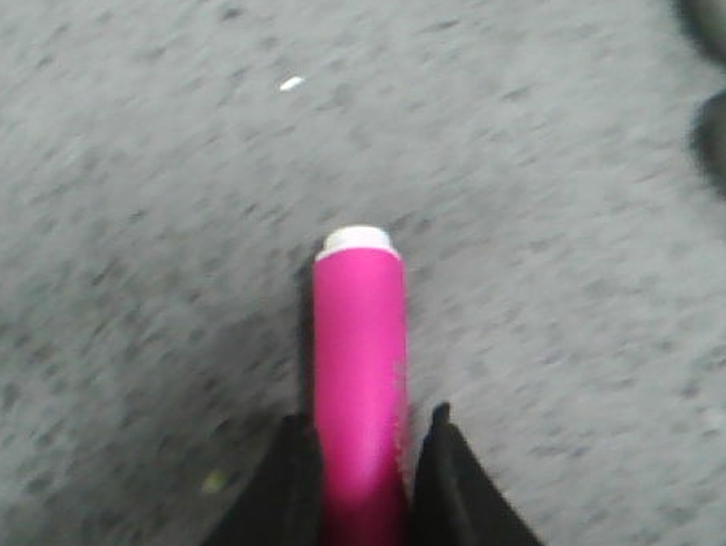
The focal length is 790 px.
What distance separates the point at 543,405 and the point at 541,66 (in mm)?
73

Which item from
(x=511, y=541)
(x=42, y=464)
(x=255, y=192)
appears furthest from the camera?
(x=255, y=192)

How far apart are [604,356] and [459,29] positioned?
0.246ft

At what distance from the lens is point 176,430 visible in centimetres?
13.3

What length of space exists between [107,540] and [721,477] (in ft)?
0.352

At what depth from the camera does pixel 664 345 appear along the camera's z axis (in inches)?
6.02

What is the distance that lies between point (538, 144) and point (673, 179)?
0.030 metres

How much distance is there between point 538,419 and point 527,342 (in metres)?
0.014

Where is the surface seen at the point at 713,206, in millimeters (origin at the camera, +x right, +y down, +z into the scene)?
(73, -14, 165)

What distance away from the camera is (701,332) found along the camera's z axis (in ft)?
0.509

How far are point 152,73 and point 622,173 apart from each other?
97 mm

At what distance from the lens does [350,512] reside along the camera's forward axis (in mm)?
107

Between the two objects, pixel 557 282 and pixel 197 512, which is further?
pixel 557 282

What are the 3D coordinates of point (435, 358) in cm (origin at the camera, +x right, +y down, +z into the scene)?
(1.3, 1.6, 14.5)

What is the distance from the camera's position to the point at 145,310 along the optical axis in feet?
0.455

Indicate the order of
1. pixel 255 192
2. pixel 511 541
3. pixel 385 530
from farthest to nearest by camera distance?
pixel 255 192
pixel 385 530
pixel 511 541

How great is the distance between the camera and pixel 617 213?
0.161m

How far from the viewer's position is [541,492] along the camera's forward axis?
14.0cm

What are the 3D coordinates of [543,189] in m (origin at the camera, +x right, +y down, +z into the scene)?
(0.037, -0.017, 0.160)

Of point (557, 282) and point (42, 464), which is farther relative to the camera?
point (557, 282)

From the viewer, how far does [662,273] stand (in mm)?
158

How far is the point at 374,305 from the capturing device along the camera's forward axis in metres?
0.115
